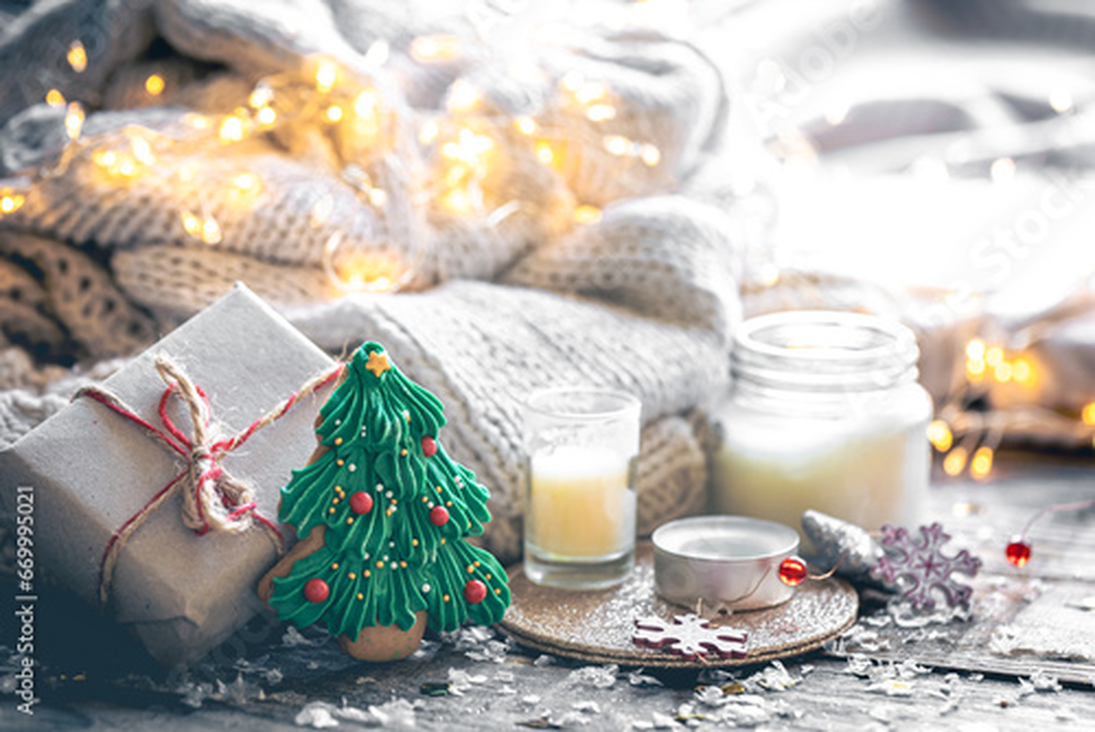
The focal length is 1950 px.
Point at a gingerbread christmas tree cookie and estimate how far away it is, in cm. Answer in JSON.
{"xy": [384, 522], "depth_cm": 51.0}
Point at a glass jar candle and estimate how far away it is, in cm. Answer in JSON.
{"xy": [824, 421], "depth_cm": 58.8}
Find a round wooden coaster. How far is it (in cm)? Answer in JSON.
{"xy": [638, 597], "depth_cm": 55.9}
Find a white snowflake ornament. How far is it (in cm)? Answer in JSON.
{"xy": [925, 566], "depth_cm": 55.9}
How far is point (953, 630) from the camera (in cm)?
54.6
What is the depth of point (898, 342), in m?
0.59
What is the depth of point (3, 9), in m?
0.68
